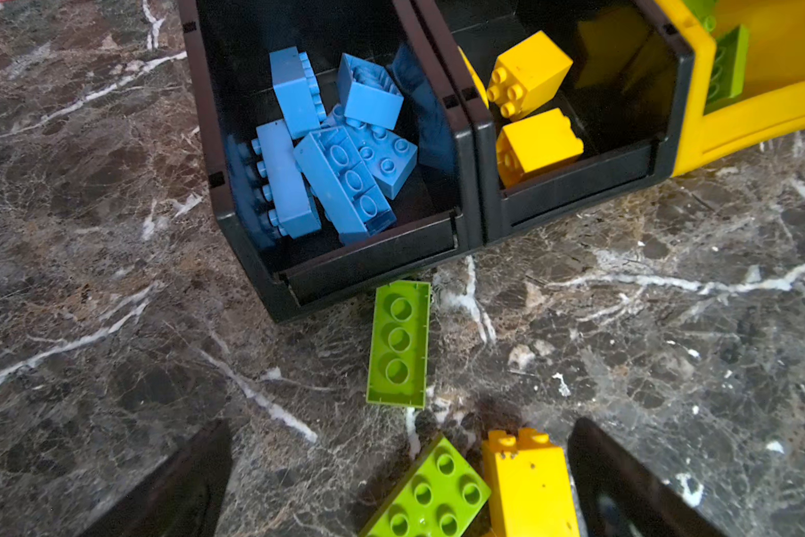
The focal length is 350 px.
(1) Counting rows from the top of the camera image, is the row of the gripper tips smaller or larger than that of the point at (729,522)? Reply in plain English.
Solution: The row number is smaller for the gripper tips.
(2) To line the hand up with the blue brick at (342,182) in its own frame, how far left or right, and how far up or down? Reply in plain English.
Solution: Aligning the claw with the blue brick at (342,182) in the gripper's own frame takes 2.8 centimeters to the left and 2.6 centimeters up.
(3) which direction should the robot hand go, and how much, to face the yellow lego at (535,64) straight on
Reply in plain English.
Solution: The sideways and vertical offset from the gripper's axis to the yellow lego at (535,64) is 9.4 centimeters to the right and 8.1 centimeters up.
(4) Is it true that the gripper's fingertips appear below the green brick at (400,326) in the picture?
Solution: Yes.
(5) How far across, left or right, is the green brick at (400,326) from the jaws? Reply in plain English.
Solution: Lining my fingers up with the green brick at (400,326) takes a sideways move of 0.5 centimeters to the right.
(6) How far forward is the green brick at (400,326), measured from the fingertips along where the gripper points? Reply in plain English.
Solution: The along-axis distance from the fingertips to the green brick at (400,326) works out to 9.7 centimeters.
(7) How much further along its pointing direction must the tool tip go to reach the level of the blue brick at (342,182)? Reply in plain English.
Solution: Along the tool axis, the blue brick at (342,182) sits beyond the tool tip by 13.1 centimeters.
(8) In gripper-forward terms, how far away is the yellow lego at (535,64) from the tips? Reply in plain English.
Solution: Depth-wise, along the approach, the yellow lego at (535,64) lies in front of the fingers by 18.8 centimeters.
